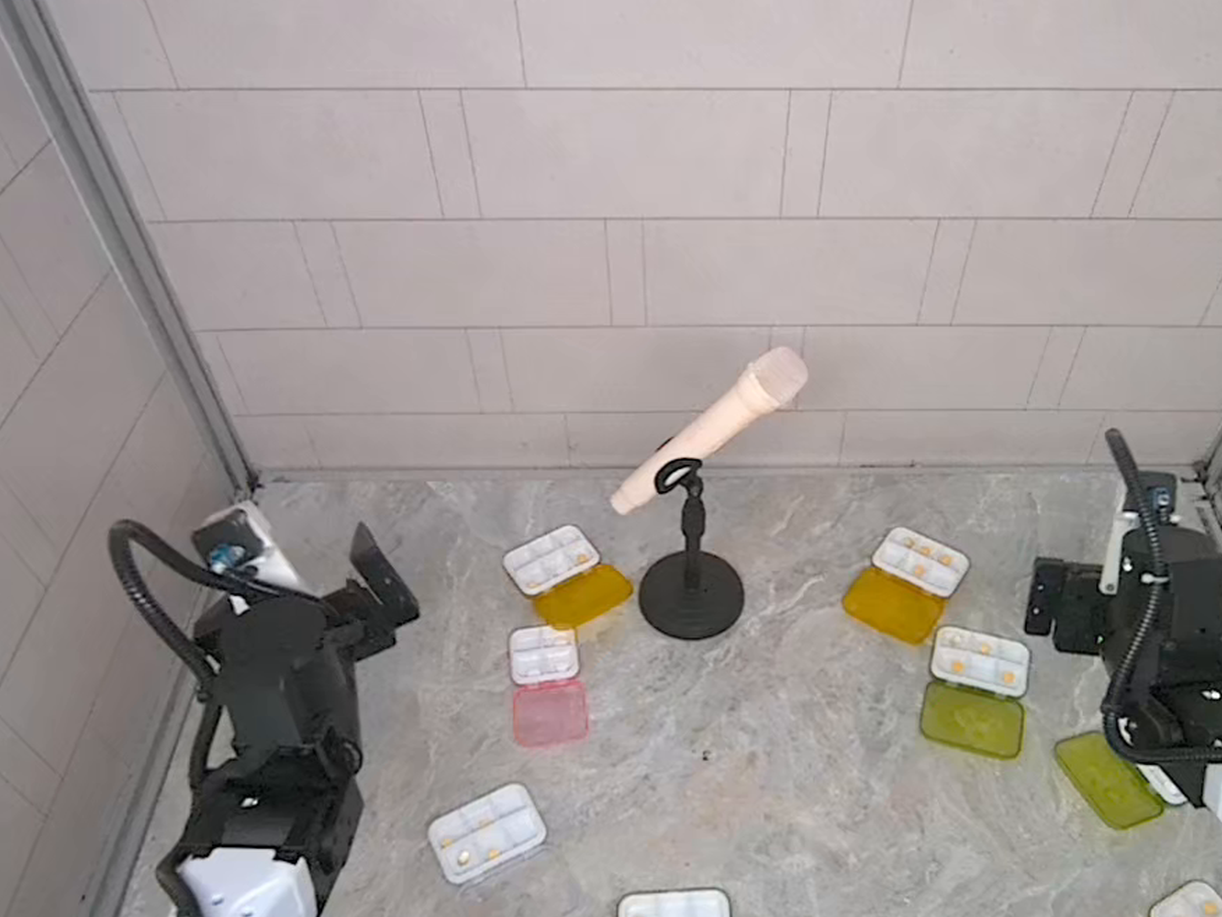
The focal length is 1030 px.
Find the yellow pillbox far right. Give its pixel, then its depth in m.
(903, 591), 1.101 m
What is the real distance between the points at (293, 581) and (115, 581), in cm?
15.4
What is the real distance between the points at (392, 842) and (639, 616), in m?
0.336
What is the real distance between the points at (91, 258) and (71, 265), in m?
0.023
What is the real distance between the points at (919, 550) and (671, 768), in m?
0.381
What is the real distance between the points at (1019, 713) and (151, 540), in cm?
78.2
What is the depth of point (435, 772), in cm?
97.3
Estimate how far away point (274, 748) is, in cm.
59.3
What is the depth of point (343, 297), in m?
1.078
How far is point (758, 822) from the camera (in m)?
0.946
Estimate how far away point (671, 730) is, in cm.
100.5
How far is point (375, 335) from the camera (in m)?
1.116
